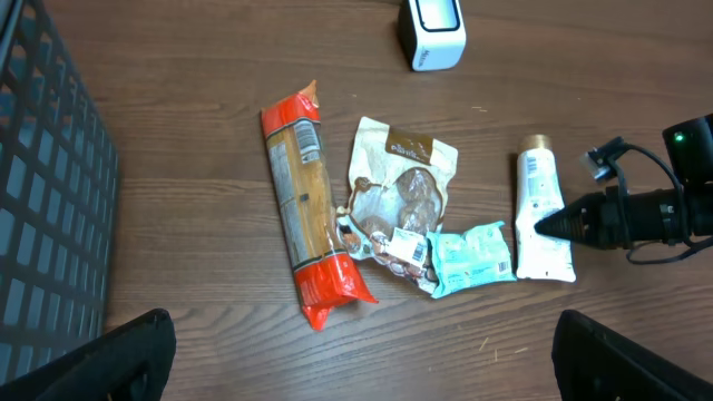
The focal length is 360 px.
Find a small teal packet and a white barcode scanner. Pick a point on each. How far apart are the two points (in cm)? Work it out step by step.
Small teal packet: pixel (469, 255), depth ≈ 45.8 cm
White barcode scanner: pixel (431, 28), depth ≈ 56.1 cm
Gap across the image ≈ 33.9 cm
Depth gap = 56.1 − 45.8 = 10.3 cm
Total distance = √(gap across the image² + depth gap²) = √(33.9² + 10.3²) = 35.4 cm
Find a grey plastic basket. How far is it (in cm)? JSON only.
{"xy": [58, 150], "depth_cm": 26.8}
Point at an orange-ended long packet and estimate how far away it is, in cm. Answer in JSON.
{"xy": [328, 276], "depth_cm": 38.9}
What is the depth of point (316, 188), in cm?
42.9
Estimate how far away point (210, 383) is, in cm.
37.3
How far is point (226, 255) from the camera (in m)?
0.428
